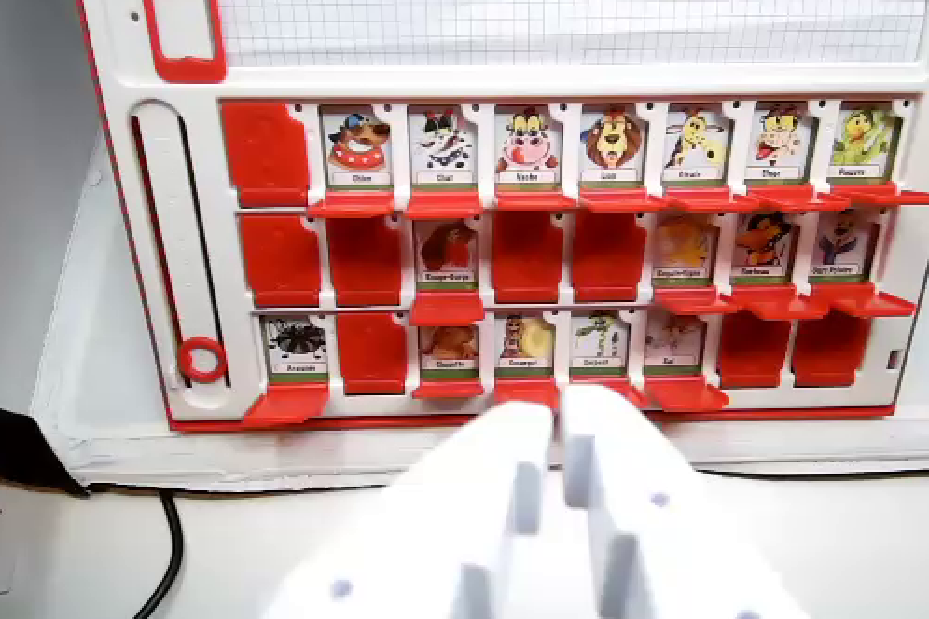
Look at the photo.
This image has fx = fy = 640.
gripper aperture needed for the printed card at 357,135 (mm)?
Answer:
24 mm
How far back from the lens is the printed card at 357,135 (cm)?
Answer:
24.4 cm
